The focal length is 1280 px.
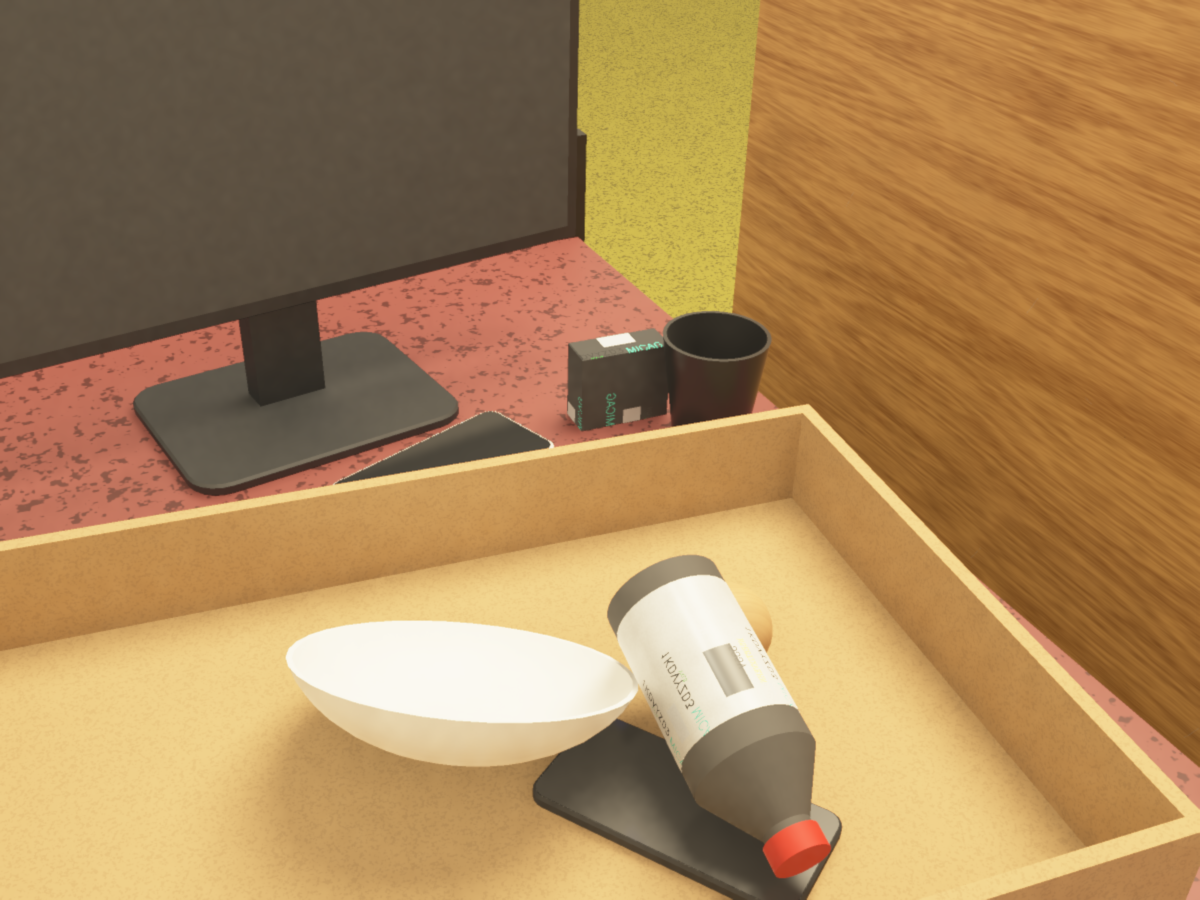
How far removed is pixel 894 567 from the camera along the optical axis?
0.808 m

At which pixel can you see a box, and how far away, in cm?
(616, 379), 99.3 cm

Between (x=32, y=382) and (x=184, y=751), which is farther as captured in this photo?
(x=32, y=382)

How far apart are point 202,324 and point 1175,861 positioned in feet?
2.336

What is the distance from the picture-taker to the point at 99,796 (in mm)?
679

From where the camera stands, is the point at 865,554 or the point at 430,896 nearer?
the point at 430,896

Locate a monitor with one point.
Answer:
[270, 198]

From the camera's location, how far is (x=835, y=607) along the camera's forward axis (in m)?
0.827

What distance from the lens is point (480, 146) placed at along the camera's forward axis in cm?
100.1

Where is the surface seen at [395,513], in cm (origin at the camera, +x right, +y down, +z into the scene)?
(-13.1, 4.1, 81.9)

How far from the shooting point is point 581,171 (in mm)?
1302

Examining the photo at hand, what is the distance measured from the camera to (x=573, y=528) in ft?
2.874

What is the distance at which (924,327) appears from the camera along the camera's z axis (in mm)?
1180

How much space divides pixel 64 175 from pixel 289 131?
15.5 cm

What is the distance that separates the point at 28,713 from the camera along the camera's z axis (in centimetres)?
72.9

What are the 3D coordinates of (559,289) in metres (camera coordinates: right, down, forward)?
(-0.039, -0.153, 1.223)

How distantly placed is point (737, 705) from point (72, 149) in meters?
0.553

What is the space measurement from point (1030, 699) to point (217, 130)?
0.634 metres

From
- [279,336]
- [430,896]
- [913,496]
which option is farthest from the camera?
[913,496]
